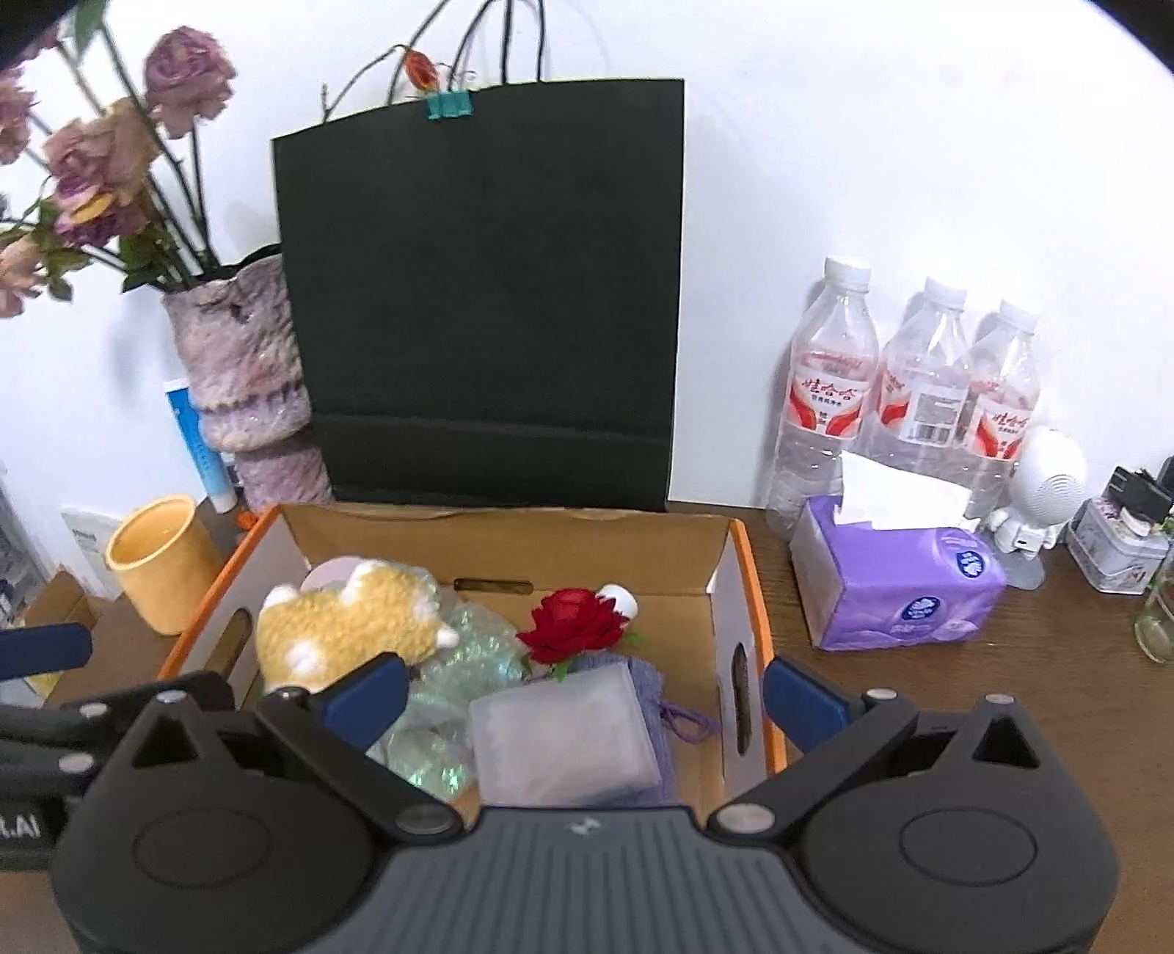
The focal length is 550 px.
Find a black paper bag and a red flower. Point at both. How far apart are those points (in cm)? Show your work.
Black paper bag: at (483, 273), depth ≈ 27.4 cm
Red flower: at (572, 621), depth ≈ 28.8 cm
Difference in the image plane ≈ 19.7 cm
Depth difference = 28.8 - 27.4 = 1.4 cm
Distance = sqrt(difference in the image plane^2 + depth difference^2) = sqrt(19.7^2 + 1.4^2) = 19.7 cm
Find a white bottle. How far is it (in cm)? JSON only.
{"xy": [833, 349], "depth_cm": 32.8}
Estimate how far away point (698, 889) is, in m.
0.045
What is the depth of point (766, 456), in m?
0.453
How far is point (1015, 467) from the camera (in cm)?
35.3
